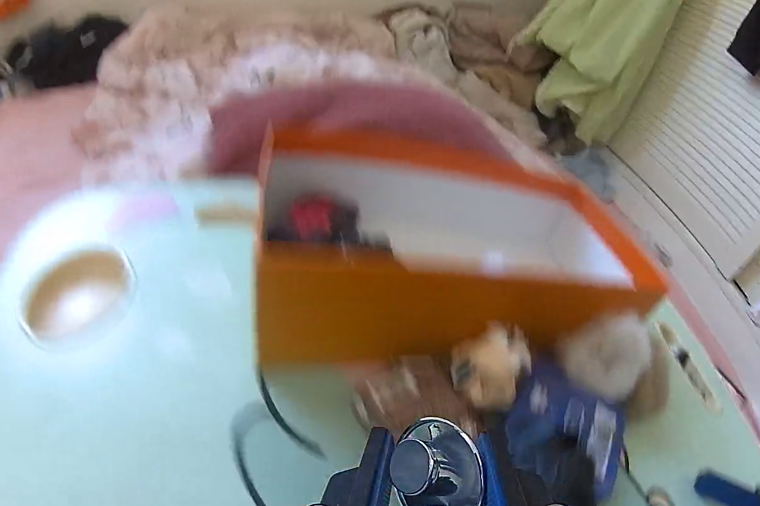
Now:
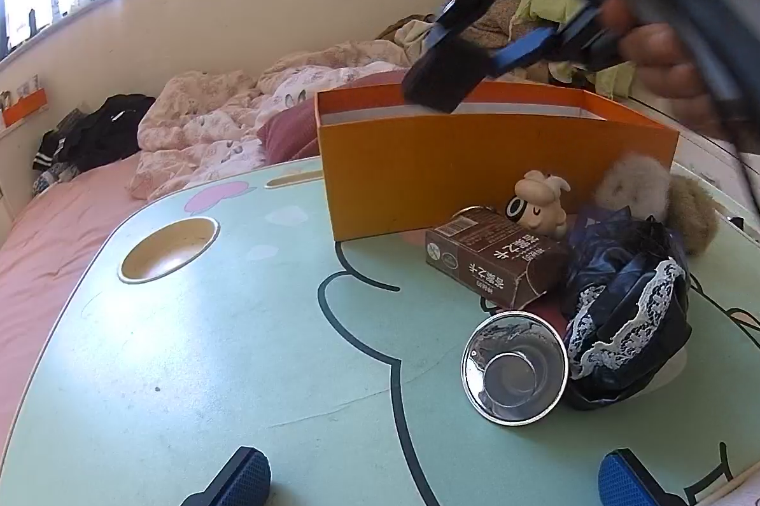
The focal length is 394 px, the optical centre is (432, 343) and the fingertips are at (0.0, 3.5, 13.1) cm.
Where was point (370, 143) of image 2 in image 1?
[308, 286]
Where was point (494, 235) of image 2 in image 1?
[430, 413]
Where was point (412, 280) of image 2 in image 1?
[336, 443]
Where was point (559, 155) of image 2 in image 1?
[528, 301]
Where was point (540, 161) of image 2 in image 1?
[505, 306]
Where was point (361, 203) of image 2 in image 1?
[292, 333]
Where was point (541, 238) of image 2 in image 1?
[479, 419]
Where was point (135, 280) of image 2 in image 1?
[35, 337]
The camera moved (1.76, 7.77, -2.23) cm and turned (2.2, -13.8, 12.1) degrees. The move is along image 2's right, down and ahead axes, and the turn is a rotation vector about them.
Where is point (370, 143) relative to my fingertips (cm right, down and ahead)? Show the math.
Same point in image 1: (308, 286)
Lens distortion: too large to triangulate
Depth ≈ 16.2 cm
Right of the camera ≈ -2.8 cm
Down from the camera ≈ -9.2 cm
From the fingertips = (right, down, depth) - fingertips = (-2.8, -9.2, 16.2) - (0.0, 3.5, 13.1) = (-2.8, -12.7, 3.1) cm
Is that point where the fingertips would close? no
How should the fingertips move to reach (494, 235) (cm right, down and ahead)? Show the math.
Same point in image 1: (430, 413)
Lens distortion: small
Corrected for the turn = (430, 413) rotated by (-2.2, 13.8, -12.1) degrees = (544, 420)
Parallax in y = 420 - 235 = 185 px
Pixels from centre = 420 - 343 = 77 px
Depth = (focal length · move down - pixels from centre · move ahead) / parallax = (394 · 7.77 - 77 · (-2.23)) / 185 = (3061.38 - (-171.71)) / 185 = 3233.09 / 185 = 17.5 cm
Right of the camera ≈ 2.9 cm
Down from the camera ≈ -5.0 cm
From the fingertips = (right, down, depth) - fingertips = (2.9, -5.0, 17.5) - (0.0, 3.5, 13.1) = (2.9, -8.5, 4.4) cm
Is that point where the fingertips would close? no
